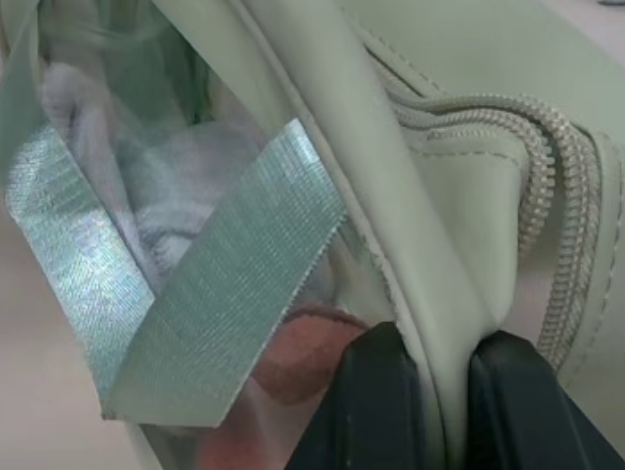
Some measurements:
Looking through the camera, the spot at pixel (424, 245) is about 0.086 m away.
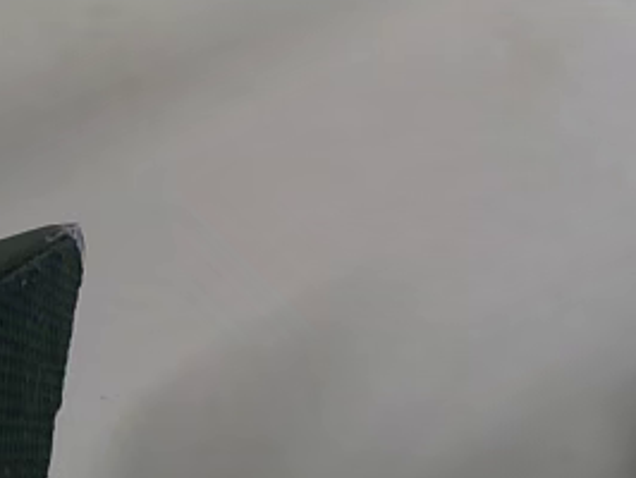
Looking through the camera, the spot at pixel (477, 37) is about 0.211 m away.
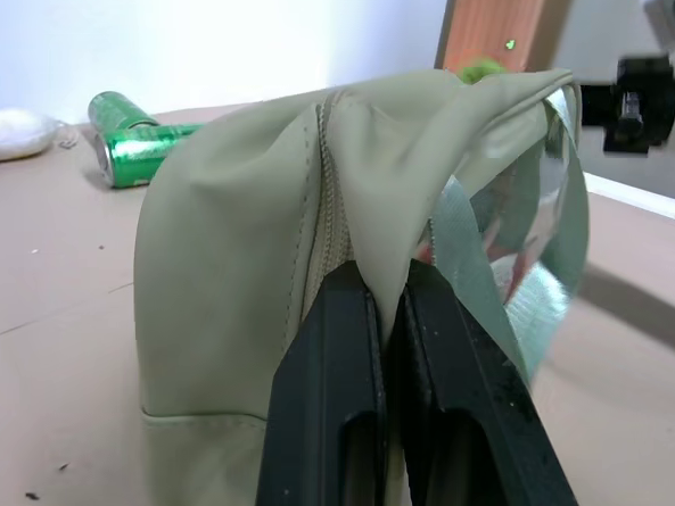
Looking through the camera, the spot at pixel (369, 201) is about 0.084 m away.
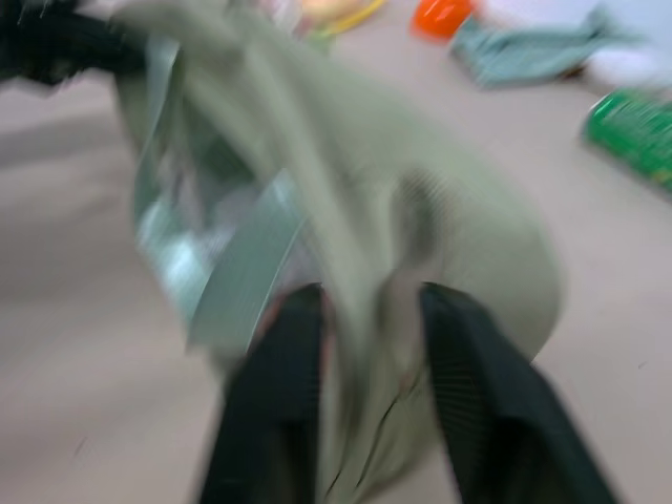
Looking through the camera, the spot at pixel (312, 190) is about 0.107 m away.
